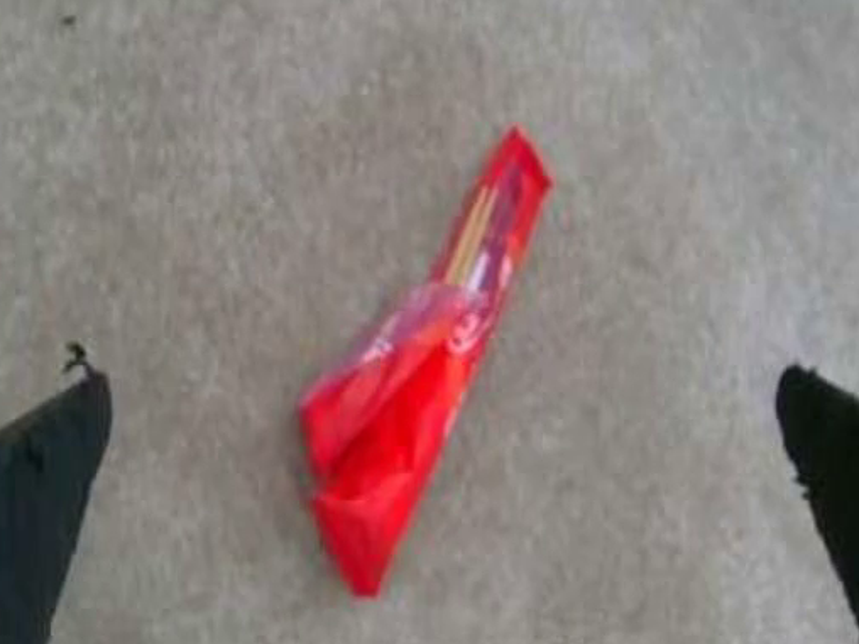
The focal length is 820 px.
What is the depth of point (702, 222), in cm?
60.4
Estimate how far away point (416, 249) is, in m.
0.475
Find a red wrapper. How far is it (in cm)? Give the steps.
Pixel: (377, 416)
Edge pixels: (322, 534), (496, 149)
Size in the image = √((496 - 322)² + (534 - 149)²) = 422 px
Physical size ≈ 22.1 cm
Distance from the camera = focal length · physical size / size in the image = 820 · 22.1 / 422 = 42.9 cm
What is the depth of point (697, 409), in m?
0.553
